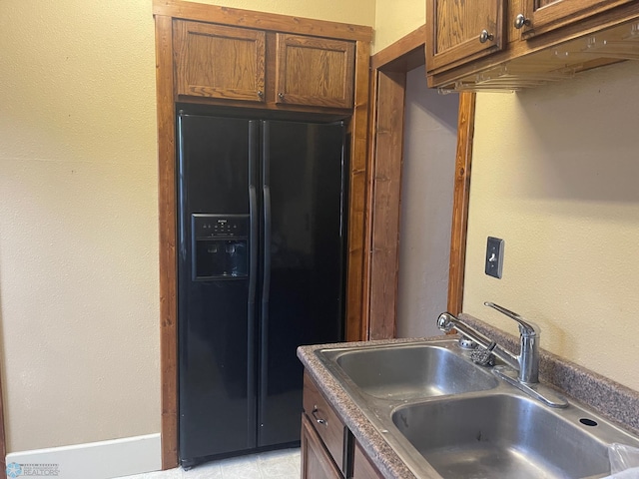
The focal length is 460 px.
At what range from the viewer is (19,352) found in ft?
7.20

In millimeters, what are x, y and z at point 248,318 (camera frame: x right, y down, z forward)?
(-374, 416, 2404)

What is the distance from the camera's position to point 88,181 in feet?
7.20

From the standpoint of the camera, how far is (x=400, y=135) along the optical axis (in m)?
2.52

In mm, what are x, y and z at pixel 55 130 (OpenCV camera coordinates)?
(-1225, -507, 2127)

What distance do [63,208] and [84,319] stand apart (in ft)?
1.82

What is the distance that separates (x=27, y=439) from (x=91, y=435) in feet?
0.93

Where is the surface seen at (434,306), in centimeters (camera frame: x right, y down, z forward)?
(69, 40, 275)

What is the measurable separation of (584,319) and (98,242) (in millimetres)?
2070

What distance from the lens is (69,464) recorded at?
229cm

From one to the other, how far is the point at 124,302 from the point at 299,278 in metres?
0.90

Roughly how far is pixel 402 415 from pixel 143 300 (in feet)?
5.39

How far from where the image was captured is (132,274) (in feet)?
7.58

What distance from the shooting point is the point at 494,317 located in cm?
154

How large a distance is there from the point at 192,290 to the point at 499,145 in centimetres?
158

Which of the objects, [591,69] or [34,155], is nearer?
[591,69]

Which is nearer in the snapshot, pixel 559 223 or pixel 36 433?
pixel 559 223

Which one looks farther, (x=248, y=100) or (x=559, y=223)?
(x=248, y=100)

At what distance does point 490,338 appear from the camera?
59.2 inches

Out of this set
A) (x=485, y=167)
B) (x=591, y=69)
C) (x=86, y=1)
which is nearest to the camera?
(x=591, y=69)

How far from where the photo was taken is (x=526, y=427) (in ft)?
3.94

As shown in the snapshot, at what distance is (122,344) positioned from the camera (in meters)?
2.33

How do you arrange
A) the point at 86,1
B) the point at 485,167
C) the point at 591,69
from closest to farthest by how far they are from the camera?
the point at 591,69 → the point at 485,167 → the point at 86,1
